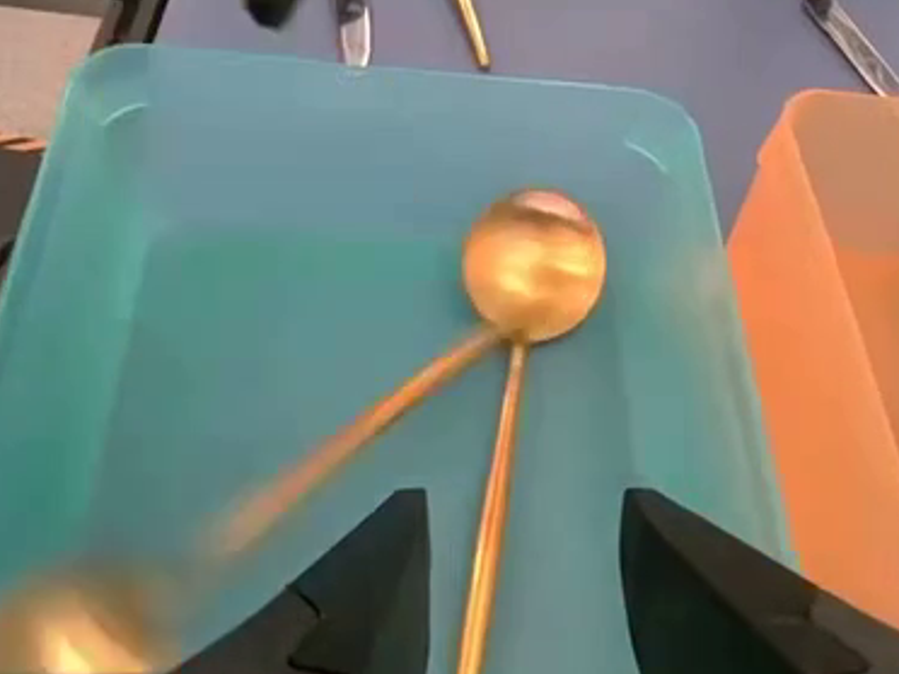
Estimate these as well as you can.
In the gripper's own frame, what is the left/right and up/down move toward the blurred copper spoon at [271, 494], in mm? 64 mm to the left / 52 mm down
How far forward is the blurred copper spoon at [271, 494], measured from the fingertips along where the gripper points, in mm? approximately 116 mm
